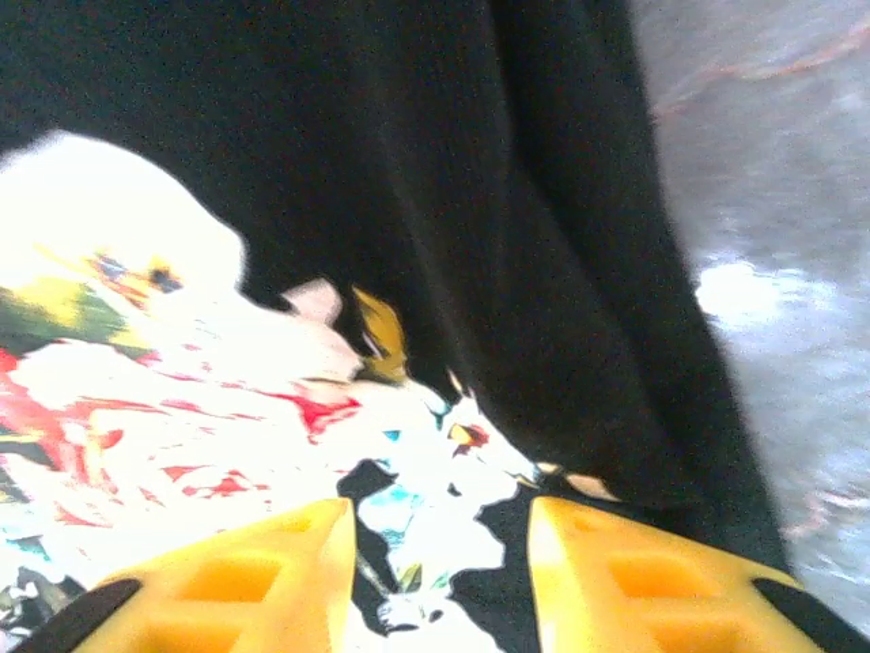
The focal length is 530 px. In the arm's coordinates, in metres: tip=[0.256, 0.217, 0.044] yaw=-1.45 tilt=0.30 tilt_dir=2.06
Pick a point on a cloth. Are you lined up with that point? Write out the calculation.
Cloth: pixel (430, 169)
Where the gripper would land: (474, 426)
Offset right in the image ≈ -0.008 m
Offset up in the image ≈ 0.055 m
Image right, in the arm's axes = (cos(yaw), sin(yaw)) = (cos(-1.45), sin(-1.45)) = (0.121, -0.993)
Image up, in the arm's axes = (-sin(yaw), cos(yaw)) = (0.993, 0.121)
Move = offset right × image right + offset up × image up = -0.008 × (0.121, -0.993) + 0.055 × (0.993, 0.121) = (0.054, 0.015) m
Goal = tip + move = (0.256, 0.217) + (0.054, 0.015) = (0.310, 0.232) m
Length of the move = √(0.054² + 0.015²) = 0.056 m
Lined up (within 0.02 m)? 0.056 ≥ 0.02, so no
